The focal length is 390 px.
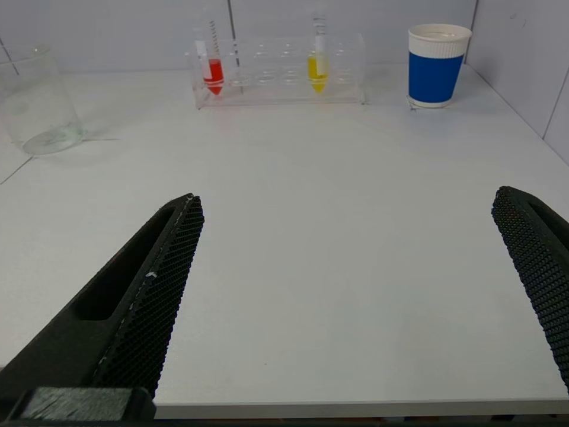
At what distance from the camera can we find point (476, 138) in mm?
432

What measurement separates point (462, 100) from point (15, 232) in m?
0.539

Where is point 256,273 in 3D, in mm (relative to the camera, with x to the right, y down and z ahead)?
(-20, 45, 292)

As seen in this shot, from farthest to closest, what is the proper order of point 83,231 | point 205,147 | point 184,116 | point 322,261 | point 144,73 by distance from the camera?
point 144,73 > point 184,116 > point 205,147 > point 83,231 > point 322,261

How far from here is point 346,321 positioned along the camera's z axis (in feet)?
0.820

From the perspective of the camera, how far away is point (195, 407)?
216 mm

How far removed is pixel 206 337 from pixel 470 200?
25.6 cm

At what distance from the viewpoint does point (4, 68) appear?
409mm

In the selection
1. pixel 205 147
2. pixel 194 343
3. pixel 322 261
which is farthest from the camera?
pixel 205 147

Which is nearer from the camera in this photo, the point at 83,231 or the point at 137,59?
the point at 83,231

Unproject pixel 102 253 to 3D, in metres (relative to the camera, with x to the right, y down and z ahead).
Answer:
(-0.146, 0.033, 0.325)

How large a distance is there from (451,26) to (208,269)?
0.444 m

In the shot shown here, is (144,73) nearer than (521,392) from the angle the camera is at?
No

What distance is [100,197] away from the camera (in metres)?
0.391

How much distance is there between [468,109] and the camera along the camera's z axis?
1.624ft

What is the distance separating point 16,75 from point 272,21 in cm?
38.1

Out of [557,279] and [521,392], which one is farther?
[521,392]

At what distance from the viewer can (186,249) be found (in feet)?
0.378

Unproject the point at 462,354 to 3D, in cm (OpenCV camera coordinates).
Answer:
(10.7, 8.5, 22.2)

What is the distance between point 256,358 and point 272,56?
22.33 inches

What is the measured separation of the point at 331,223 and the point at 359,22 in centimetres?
44.9

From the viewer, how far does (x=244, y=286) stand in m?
0.282

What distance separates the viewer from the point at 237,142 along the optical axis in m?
0.463
